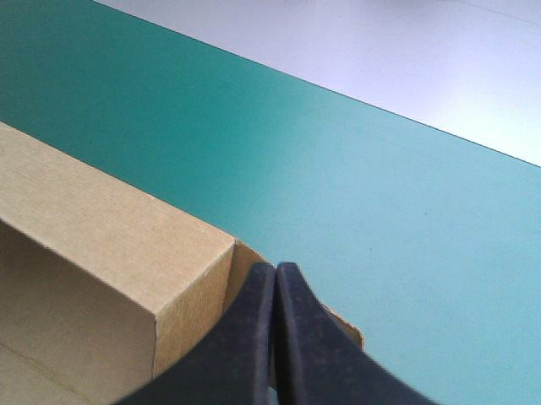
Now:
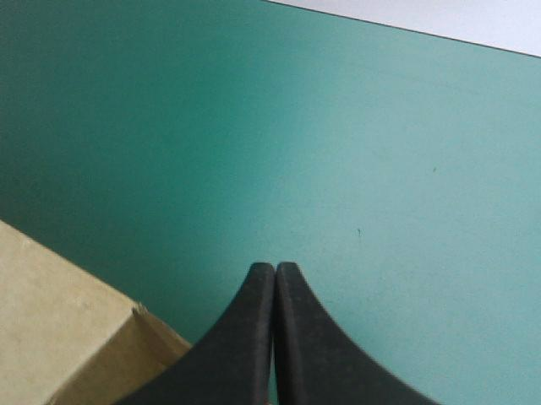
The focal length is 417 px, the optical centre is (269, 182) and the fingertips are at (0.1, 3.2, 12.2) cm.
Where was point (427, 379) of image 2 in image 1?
[414, 372]
